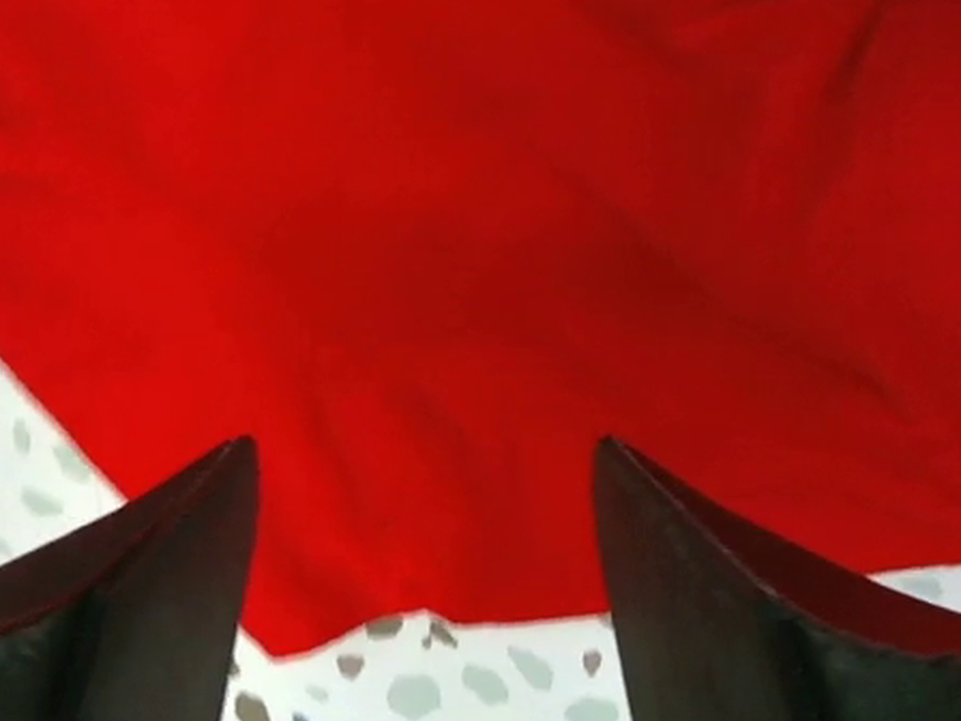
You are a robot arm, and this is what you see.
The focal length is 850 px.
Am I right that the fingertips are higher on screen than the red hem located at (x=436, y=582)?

yes

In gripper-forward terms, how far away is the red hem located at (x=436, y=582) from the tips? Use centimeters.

2.1 centimetres

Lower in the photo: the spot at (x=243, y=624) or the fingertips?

the spot at (x=243, y=624)

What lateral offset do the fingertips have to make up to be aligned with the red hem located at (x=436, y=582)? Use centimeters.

right: 0.3 centimetres

